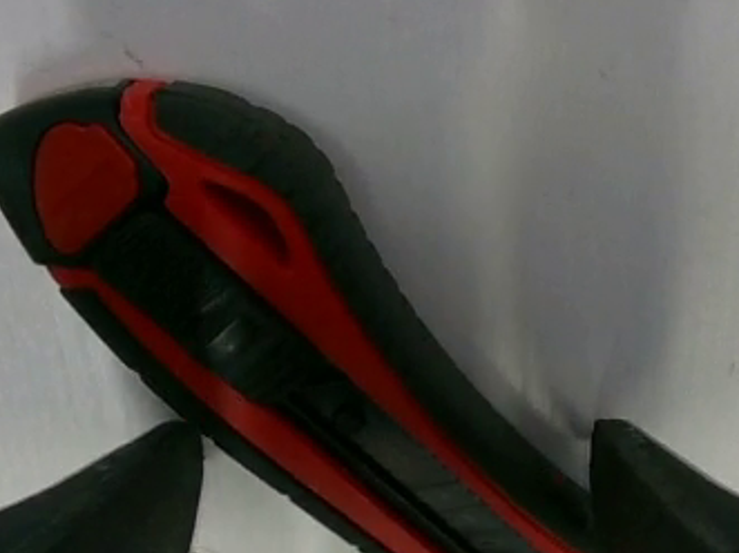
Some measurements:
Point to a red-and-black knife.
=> 275,317
